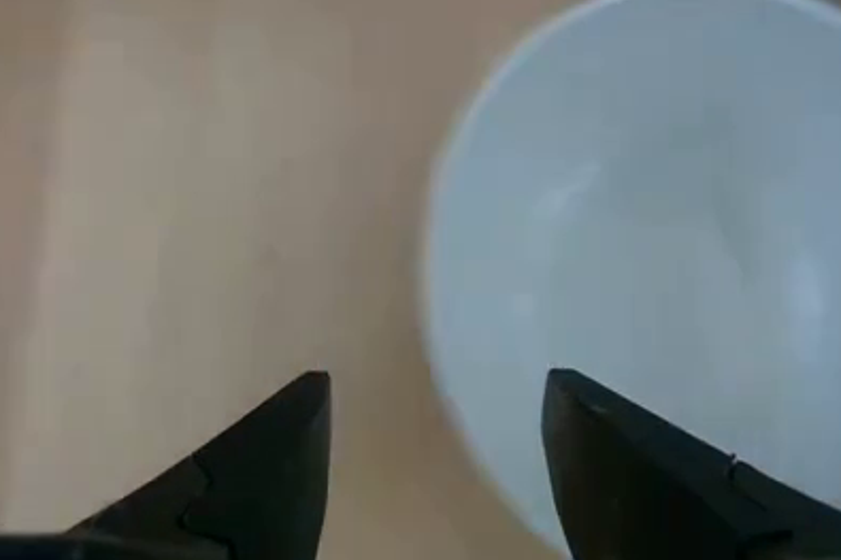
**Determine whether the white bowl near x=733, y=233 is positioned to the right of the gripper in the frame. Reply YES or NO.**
YES

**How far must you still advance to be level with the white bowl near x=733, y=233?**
It's 13.1 centimetres.

